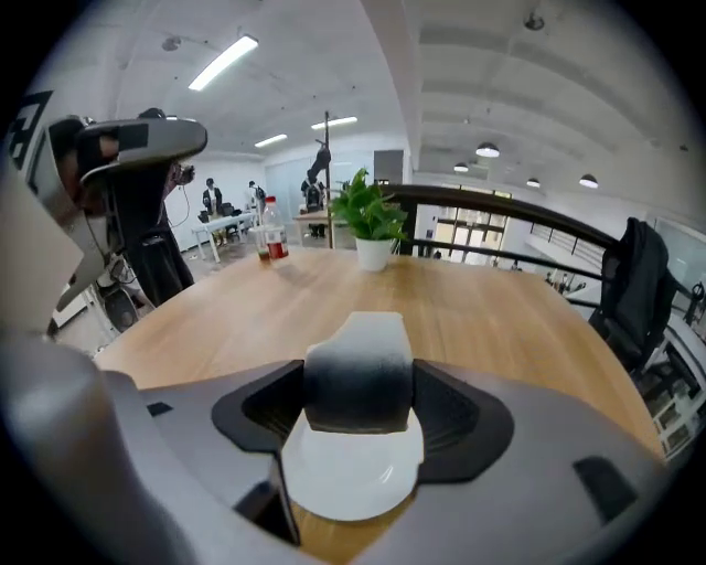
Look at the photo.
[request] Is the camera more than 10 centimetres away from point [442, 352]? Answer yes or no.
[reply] Yes.
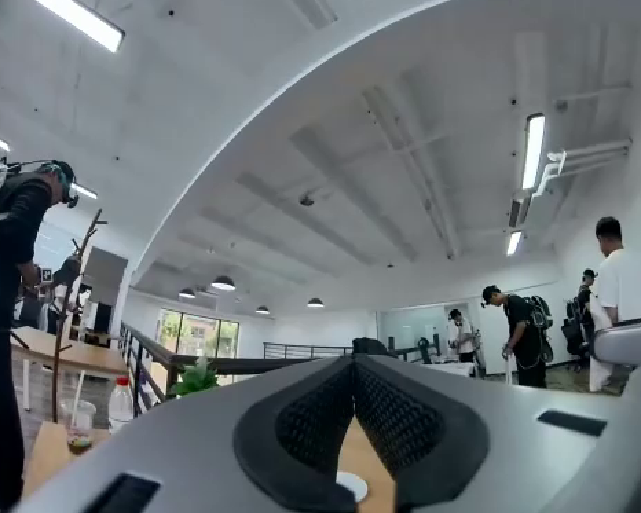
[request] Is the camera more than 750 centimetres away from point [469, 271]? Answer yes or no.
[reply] No.
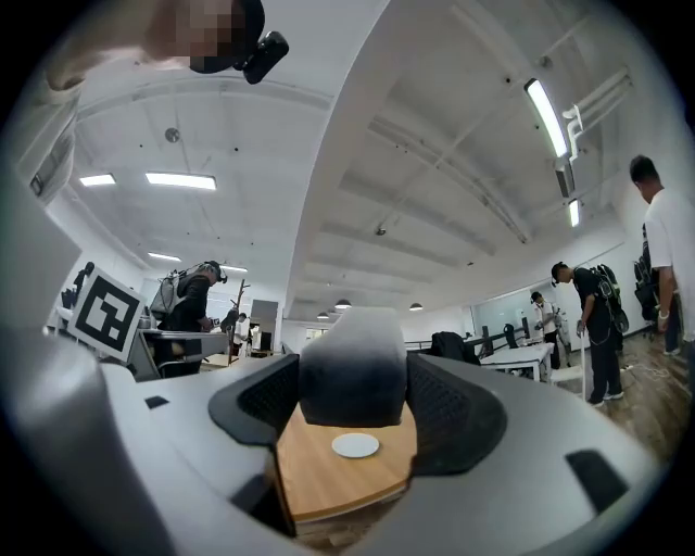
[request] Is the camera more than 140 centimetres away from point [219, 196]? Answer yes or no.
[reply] Yes.
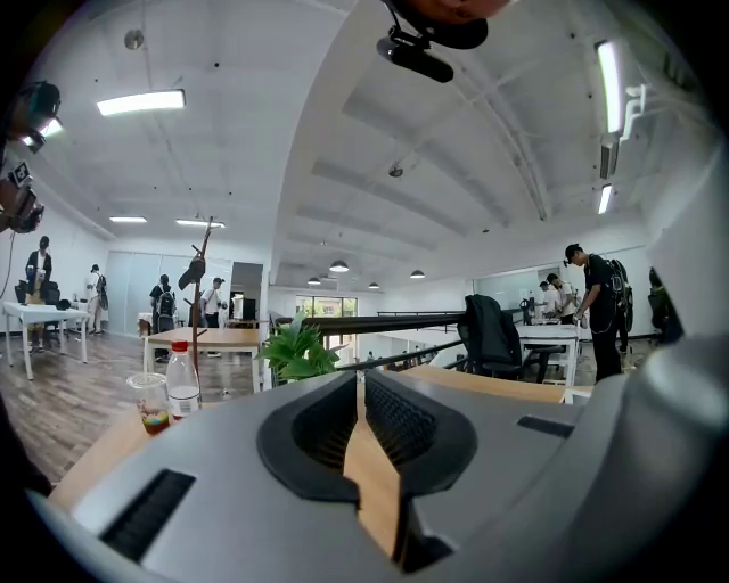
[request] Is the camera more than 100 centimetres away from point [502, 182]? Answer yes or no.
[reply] Yes.
